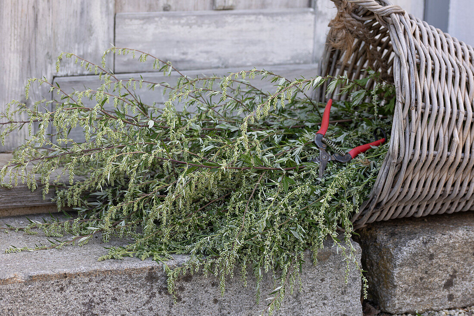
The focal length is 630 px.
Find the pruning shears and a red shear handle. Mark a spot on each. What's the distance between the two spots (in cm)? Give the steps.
Pruning shears: at (332, 145), depth ≈ 158.2 cm
Red shear handle: at (365, 147), depth ≈ 161.7 cm
Difference across the image ≈ 8.9 cm
Depth difference = 161.7 − 158.2 = 3.5 cm
Straight-line distance = √(difference across the image² + depth difference²) = √(8.9² + 3.5²) = 9.6 cm
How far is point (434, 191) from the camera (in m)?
1.52
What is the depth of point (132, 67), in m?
2.25
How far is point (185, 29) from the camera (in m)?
2.27
